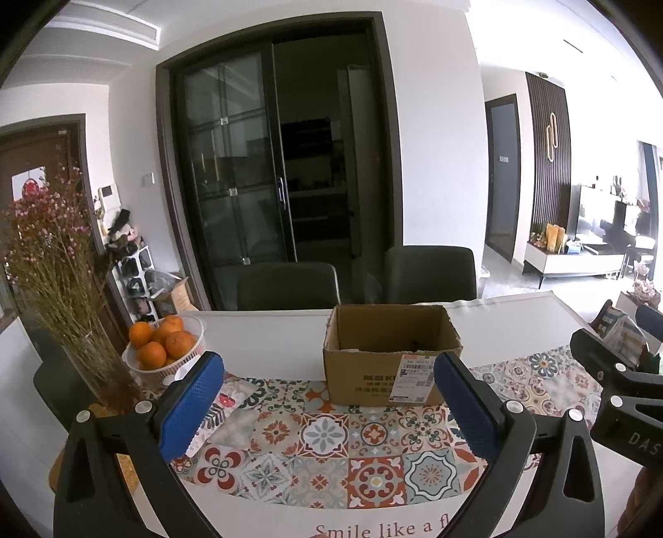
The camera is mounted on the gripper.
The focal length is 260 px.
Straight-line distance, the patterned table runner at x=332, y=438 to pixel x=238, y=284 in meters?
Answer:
About 0.650 m
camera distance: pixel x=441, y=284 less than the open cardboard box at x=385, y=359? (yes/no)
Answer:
No
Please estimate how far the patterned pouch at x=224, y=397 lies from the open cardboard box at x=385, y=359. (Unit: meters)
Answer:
About 0.323 m
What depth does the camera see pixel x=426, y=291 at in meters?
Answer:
About 0.927 m
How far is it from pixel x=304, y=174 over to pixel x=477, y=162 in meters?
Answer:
About 2.272 m
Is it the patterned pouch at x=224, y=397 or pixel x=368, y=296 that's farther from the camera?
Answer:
Pixel x=368, y=296
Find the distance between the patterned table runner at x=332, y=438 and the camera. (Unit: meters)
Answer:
About 0.406 m
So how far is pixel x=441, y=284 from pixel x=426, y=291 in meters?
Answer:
About 0.067 m
